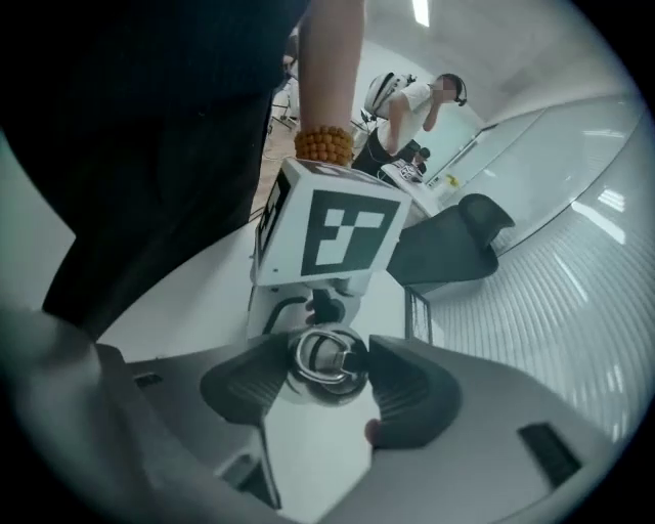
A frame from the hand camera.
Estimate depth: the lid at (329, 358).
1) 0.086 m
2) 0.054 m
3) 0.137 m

1) 0.086 m

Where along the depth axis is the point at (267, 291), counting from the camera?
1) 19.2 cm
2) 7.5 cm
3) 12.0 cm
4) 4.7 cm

3) 12.0 cm

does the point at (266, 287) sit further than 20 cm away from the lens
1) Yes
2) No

2) No

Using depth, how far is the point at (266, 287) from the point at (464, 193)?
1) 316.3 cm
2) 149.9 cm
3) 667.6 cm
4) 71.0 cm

2) 149.9 cm

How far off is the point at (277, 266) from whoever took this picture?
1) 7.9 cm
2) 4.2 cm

1) 7.9 cm

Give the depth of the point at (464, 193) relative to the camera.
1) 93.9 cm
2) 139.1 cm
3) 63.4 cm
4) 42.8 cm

1) 93.9 cm

